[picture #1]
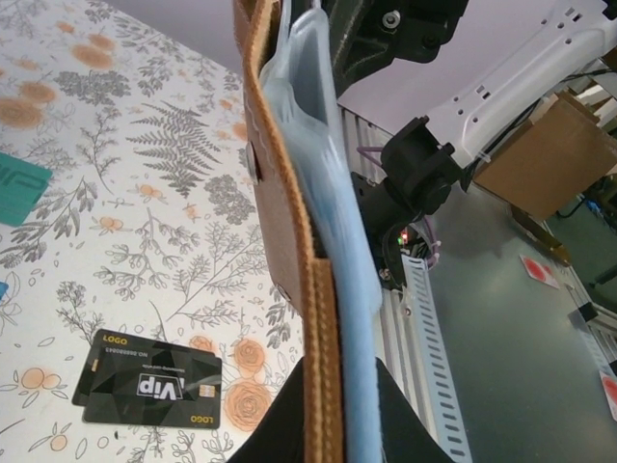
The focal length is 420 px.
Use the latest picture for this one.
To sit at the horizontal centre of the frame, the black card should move right.
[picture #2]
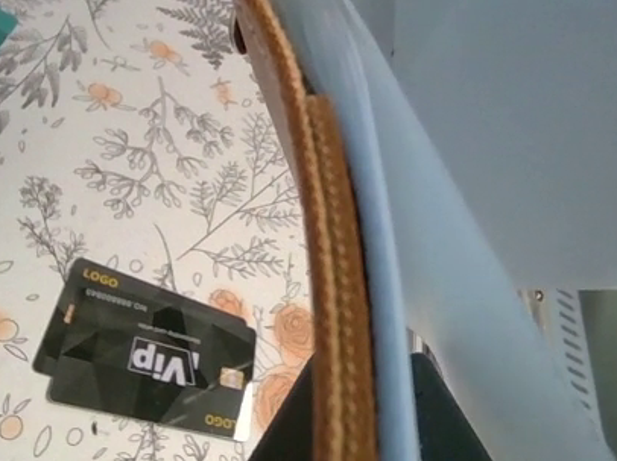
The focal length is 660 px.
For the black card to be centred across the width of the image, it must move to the right.
